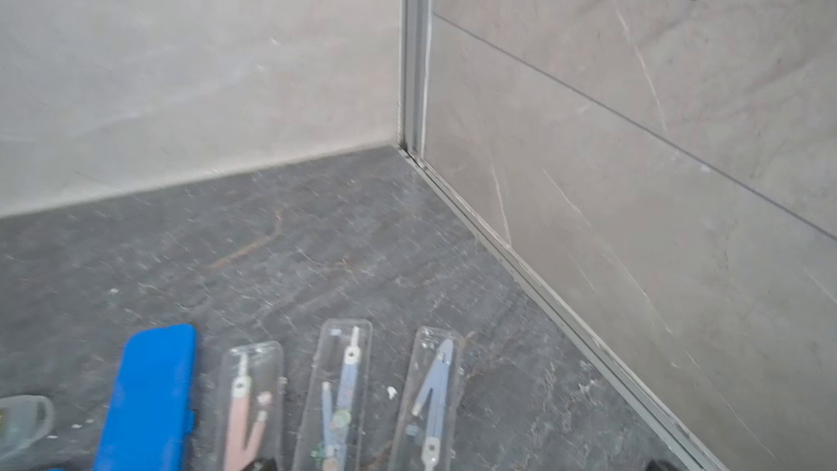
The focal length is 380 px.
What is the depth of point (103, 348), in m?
0.31
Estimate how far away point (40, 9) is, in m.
0.37
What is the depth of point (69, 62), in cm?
39.6
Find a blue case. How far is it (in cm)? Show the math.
Pixel: (141, 438)
Edge pixels: (102, 434), (185, 454)
Size in pixels = √((185 - 102)² + (454 - 434)²) = 85 px
True size ≈ 5.7 cm
Distance from the camera = focal length × true size / size in pixels = 380 × 5.7 / 85 = 25.5 cm
